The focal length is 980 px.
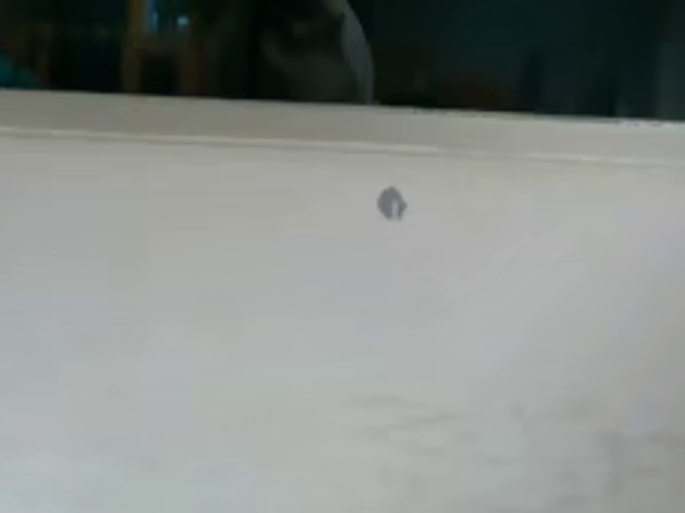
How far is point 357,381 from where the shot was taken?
0.638 metres

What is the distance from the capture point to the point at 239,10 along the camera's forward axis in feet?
2.129

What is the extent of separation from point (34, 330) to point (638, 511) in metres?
0.409

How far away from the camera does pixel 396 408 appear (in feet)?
2.095

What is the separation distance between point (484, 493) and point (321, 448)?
0.360ft

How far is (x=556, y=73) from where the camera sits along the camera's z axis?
2.098 feet

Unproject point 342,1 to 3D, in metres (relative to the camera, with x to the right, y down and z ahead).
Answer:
(0.001, -0.170, 0.643)

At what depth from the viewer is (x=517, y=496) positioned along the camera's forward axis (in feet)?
2.105

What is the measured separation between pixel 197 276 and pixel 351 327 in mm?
104

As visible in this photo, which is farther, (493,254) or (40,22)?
(40,22)

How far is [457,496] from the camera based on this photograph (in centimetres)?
64.5

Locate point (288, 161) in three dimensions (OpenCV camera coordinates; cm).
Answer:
(-3.3, -6.1, 61.9)

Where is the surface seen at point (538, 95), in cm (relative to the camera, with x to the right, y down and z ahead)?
(13.1, -10.8, 64.3)

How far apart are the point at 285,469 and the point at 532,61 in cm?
31.3

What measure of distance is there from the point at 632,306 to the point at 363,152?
19.6cm

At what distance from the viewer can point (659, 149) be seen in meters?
0.605

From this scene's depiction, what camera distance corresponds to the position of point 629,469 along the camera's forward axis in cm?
63.3

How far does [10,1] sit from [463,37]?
306mm

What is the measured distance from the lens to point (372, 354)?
24.96 inches
